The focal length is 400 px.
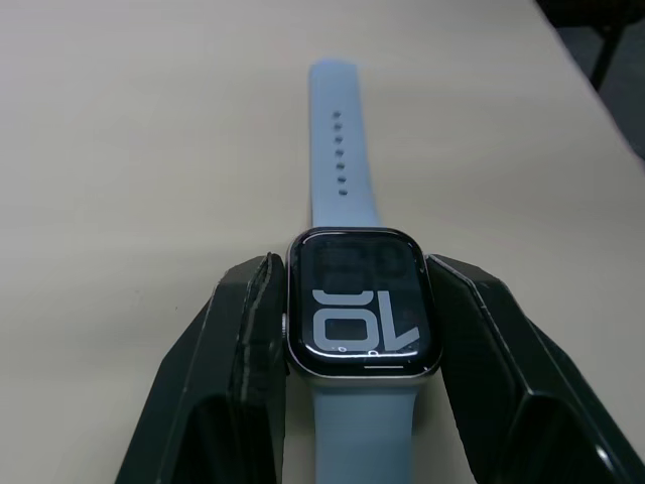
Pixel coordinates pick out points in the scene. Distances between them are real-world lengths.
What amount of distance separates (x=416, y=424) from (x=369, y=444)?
2.6 cm

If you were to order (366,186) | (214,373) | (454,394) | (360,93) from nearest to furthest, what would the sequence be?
(214,373) < (454,394) < (366,186) < (360,93)

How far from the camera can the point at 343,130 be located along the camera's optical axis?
0.487ft

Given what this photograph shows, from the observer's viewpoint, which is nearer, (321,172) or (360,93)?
(321,172)

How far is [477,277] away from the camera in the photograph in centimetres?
7.6

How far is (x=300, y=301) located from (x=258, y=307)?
1.7 cm

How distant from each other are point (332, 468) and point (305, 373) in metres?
0.020

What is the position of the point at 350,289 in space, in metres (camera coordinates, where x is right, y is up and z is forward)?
(0.007, -0.011, 0.090)

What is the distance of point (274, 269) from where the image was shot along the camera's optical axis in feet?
0.291

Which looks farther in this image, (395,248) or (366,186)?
(366,186)

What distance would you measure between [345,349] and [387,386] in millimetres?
12

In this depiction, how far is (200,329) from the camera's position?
64 millimetres

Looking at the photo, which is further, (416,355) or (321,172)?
(321,172)

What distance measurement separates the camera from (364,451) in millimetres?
81

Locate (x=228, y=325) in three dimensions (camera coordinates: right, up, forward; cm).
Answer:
(-1.5, -1.4, 6.4)

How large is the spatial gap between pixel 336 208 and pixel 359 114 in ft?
0.184

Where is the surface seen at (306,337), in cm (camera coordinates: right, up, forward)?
(-0.2, -2.0, 8.3)

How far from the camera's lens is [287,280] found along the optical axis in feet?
0.305

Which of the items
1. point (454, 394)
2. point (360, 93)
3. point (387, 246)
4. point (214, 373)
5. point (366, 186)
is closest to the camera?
point (214, 373)

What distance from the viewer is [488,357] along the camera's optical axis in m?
0.063

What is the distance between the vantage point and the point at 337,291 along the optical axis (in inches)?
3.52

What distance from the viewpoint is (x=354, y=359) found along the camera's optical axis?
80mm
